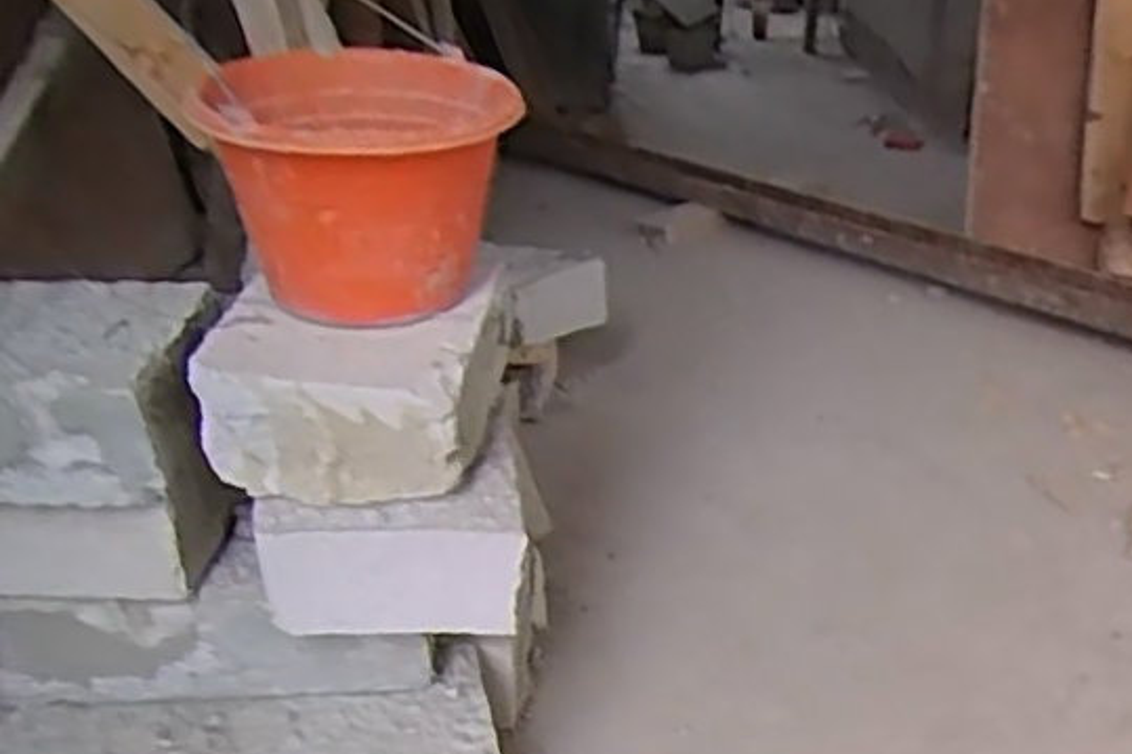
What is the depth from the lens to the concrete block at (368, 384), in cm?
97.6
